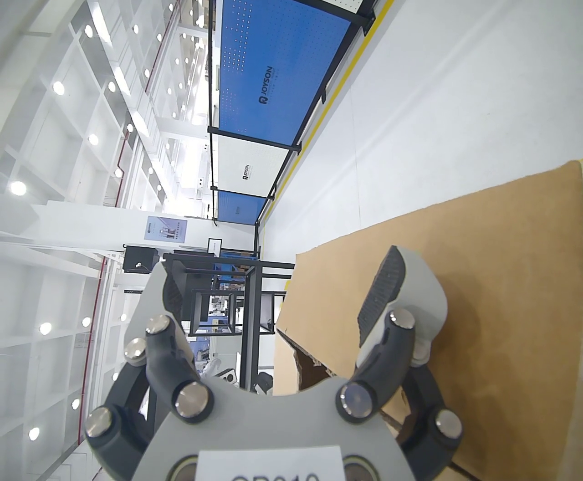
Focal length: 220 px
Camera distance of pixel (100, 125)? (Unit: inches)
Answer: approximately 168.2 inches
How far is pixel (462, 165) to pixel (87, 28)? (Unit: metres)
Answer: approximately 6.028 metres
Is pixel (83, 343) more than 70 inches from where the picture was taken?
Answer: yes
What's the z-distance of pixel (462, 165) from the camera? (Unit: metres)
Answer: approximately 0.834 metres
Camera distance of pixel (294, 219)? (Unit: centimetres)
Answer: approximately 282.2 centimetres
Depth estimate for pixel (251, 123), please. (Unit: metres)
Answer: approximately 2.484 metres
